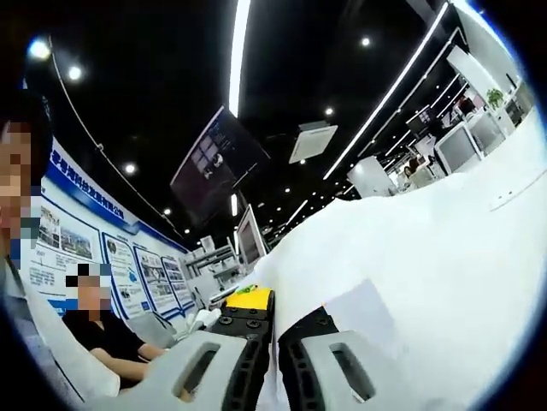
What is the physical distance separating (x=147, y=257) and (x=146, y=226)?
789 mm

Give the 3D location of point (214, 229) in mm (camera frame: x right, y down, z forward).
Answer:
(-1845, 655, 5334)

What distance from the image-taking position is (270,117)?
282.3cm

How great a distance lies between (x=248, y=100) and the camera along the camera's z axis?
2.307m

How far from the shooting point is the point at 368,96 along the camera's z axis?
307.8 centimetres

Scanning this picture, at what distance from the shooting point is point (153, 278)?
87.35 inches

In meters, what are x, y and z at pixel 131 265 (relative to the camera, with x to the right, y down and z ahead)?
(-1.876, 0.763, 1.725)

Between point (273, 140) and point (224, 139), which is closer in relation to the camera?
point (224, 139)

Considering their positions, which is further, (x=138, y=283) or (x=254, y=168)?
(x=138, y=283)

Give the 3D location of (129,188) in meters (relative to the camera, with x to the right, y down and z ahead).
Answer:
(-2.477, -0.327, 2.346)

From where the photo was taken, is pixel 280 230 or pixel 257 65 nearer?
pixel 257 65

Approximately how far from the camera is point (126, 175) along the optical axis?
221.1cm

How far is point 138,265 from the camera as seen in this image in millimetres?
1957

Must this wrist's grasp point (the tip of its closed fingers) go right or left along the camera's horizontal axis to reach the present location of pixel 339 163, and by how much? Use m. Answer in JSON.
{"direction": "right", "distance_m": 2.044}

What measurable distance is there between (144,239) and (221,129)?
2.886 meters

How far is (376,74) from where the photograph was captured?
2.471 metres

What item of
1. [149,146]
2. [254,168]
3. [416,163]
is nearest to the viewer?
[254,168]

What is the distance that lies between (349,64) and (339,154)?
293.2cm

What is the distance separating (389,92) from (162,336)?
17.798ft

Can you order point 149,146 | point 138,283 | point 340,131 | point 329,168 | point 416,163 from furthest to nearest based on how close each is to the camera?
point 329,168 > point 340,131 > point 416,163 > point 149,146 > point 138,283

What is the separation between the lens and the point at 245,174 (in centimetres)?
75.5

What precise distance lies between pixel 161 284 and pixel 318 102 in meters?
4.276

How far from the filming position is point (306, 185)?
549.5 centimetres

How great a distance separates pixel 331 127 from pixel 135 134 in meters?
3.292

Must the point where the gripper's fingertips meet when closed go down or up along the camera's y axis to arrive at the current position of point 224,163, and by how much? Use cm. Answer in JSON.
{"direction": "up", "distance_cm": 25.9}

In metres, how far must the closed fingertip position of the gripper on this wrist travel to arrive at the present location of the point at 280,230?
5.651

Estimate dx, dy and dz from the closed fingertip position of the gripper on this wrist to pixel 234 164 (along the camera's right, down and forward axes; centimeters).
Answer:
(-18.3, -24.4, 63.4)
